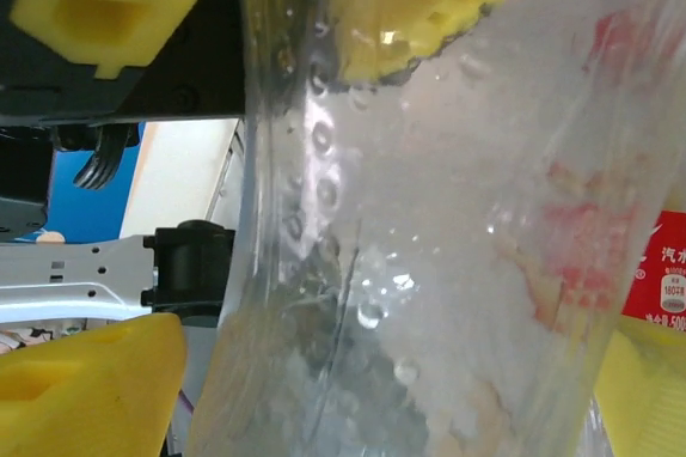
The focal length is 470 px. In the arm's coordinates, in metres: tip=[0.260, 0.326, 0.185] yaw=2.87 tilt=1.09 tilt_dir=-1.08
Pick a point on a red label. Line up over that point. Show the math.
Red label: pixel (671, 286)
Where the gripper would land: (662, 313)
Gap right in the image ~ 0.005 m
Gap up in the image ~ 0.010 m
Image right, in the arm's axes = (cos(yaw), sin(yaw)) = (cos(2.87), sin(2.87)) = (-0.963, 0.268)
Image up, in the arm's axes = (-sin(yaw), cos(yaw)) = (-0.268, -0.963)
Move = gap right * image right + gap up * image up = 0.005 * (-0.963, 0.268) + 0.010 * (-0.268, -0.963) = (-0.007, -0.008) m
Target = tip + move = (0.260, 0.326) + (-0.007, -0.008) = (0.253, 0.318) m
Length of the move = sqrt((-0.007)**2 + (-0.008)**2) = 0.011 m
Lined up before the move (within 0.02 m)? 0.011 < 0.02, so yes
